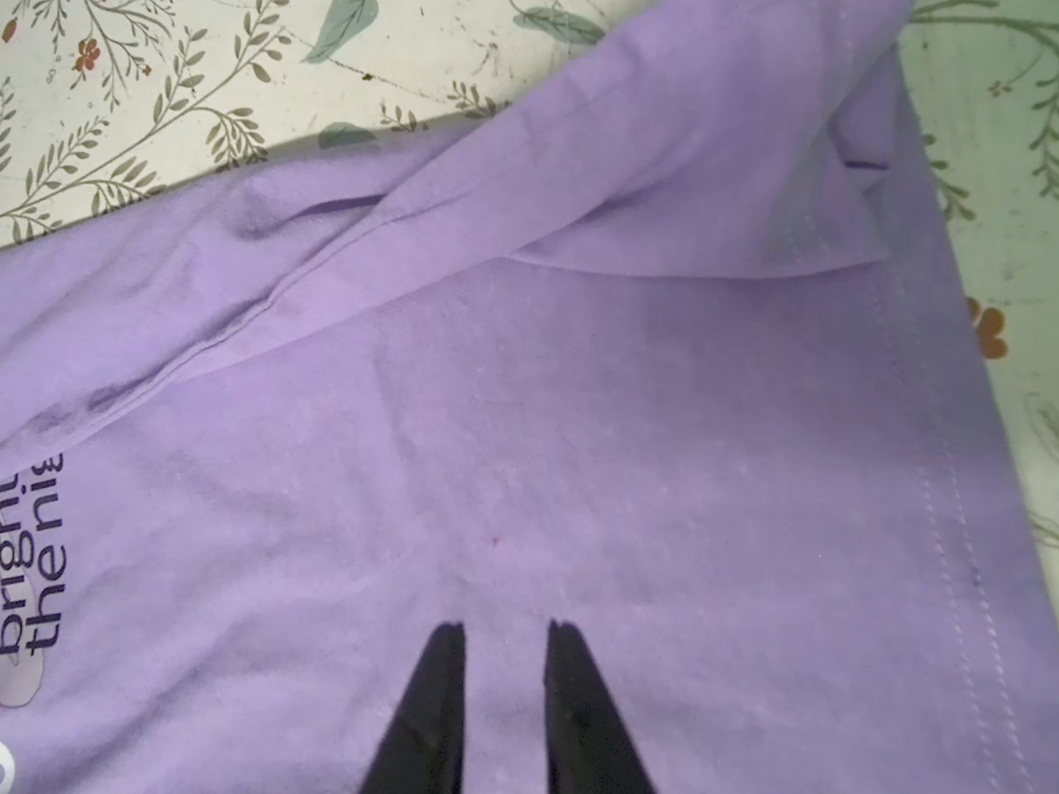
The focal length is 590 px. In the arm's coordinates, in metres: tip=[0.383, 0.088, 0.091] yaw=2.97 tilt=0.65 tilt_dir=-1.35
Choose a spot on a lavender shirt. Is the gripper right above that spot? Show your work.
Lavender shirt: pixel (108, 495)
Spot straight below the gripper: (578, 541)
Gap right in the image ≈ -0.174 m
Gap up in the image ≈ 0.006 m
Image right, in the arm's axes = (cos(yaw), sin(yaw)) = (cos(2.97), sin(2.97)) = (-0.985, 0.171)
Image up, in the arm's axes = (-sin(yaw), cos(yaw)) = (-0.171, -0.985)
Move = gap right × image right + gap up × image up = -0.174 × (-0.985, 0.171) + 0.006 × (-0.171, -0.985) = (0.170, -0.036) m
Goal = tip + move = (0.383, 0.088) + (0.170, -0.036) = (0.553, 0.052) m
Length of the move = √(0.170² + (-0.036)²) = 0.174 m
Lined up (within 0.02 m)? 0.174 ≥ 0.02, so no
